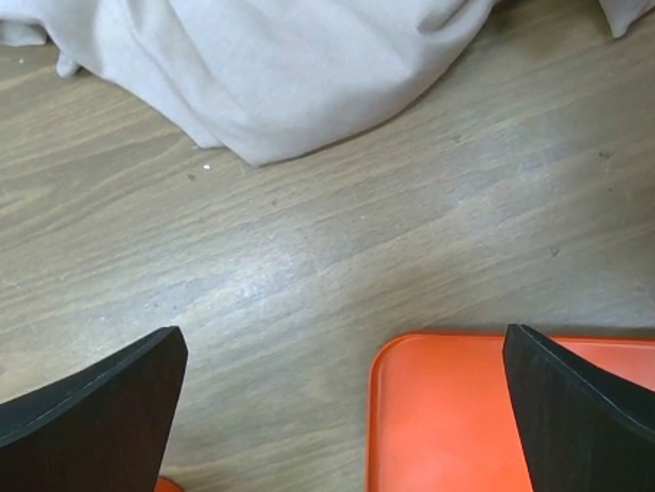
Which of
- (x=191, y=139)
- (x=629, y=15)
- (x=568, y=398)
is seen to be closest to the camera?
(x=568, y=398)

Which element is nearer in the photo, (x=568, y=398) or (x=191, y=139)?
(x=568, y=398)

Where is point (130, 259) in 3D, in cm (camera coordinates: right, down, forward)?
(-9.8, 0.7, 28.9)

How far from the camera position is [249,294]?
277 millimetres

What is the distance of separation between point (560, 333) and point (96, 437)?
0.685ft

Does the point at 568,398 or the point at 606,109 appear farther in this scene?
the point at 606,109

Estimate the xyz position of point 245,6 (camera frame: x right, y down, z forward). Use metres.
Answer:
(-0.034, -0.100, 0.243)

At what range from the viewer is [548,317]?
0.251 meters

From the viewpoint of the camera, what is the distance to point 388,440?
0.264 metres

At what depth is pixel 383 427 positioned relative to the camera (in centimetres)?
26.4

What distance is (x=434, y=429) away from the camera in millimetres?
260

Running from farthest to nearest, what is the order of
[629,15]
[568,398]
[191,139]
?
[191,139] → [629,15] → [568,398]

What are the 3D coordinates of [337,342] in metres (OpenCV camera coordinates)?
(0.005, 0.046, 0.269)

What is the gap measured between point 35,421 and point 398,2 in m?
0.192

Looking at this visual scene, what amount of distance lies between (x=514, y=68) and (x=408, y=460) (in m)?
0.188

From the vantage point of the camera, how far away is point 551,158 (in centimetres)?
25.1

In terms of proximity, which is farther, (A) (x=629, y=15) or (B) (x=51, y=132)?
(B) (x=51, y=132)

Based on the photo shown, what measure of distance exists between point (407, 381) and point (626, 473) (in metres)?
0.188

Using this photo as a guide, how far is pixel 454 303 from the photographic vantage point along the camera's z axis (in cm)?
25.9

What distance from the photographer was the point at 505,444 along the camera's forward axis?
254 mm

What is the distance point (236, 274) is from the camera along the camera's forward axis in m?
0.279

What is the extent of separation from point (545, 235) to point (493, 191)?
0.031 meters

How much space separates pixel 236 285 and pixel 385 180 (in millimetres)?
88
